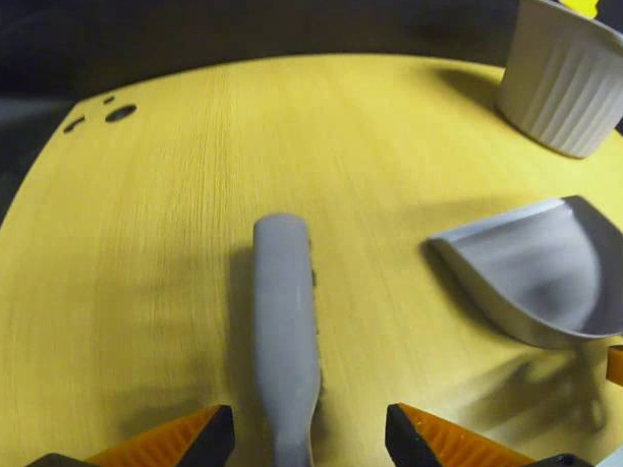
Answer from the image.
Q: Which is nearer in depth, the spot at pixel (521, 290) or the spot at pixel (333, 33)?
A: spot at pixel (521, 290)
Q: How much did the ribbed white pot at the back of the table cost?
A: Can't tell from the photo.
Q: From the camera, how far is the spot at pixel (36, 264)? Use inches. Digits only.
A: 7.7
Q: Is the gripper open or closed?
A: It's open.
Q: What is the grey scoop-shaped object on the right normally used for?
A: It's normally used for collecting swept-up dirt and crumbs.
